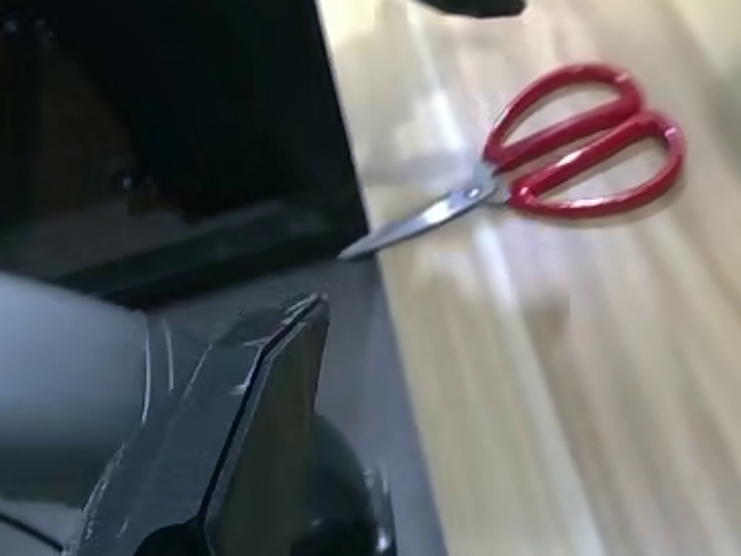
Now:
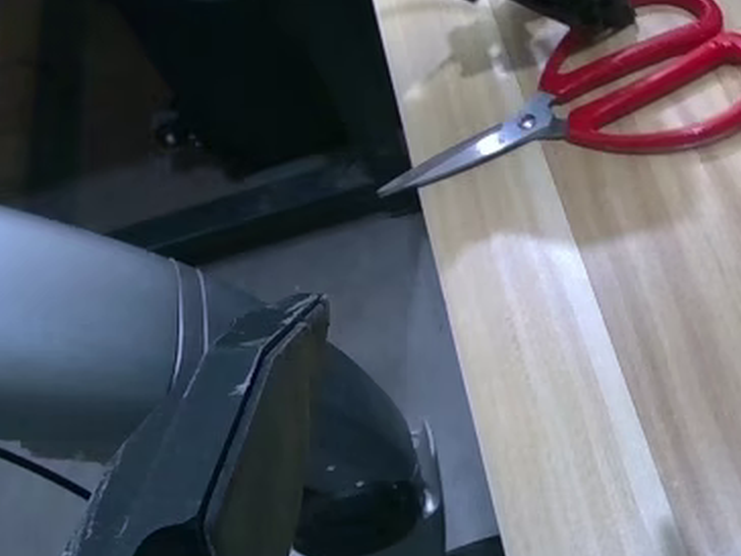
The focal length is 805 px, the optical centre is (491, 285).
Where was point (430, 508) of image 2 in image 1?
[383, 545]
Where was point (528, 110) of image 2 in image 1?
[474, 180]
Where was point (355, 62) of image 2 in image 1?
[311, 114]
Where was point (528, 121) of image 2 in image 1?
[474, 190]
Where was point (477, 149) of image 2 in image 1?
[429, 216]
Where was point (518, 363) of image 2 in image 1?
[464, 409]
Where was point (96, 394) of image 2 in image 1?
[72, 440]
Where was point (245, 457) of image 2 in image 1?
on the gripper
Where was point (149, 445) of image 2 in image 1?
on the gripper
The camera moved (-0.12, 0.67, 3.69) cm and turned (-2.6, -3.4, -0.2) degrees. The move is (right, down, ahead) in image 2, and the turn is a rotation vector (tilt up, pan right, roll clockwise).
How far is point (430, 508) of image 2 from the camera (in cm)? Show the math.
In image 1: (383, 545)
Lens distortion: small
With the camera's turn undone = (383, 545) rotated by (2.6, 3.4, 0.2) degrees = (432, 503)
Parallax in y = 503 − 508 = -5 px, too small to triangulate
Depth by eye ≈ 56.0 cm
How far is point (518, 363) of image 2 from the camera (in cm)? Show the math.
In image 1: (464, 409)
Lens distortion: small
With the camera's turn undone = (464, 409) rotated by (2.6, 3.4, 0.2) degrees = (511, 372)
Parallax in y = 372 − 363 = 9 px, too small to triangulate
Depth by eye ≈ 28.8 cm
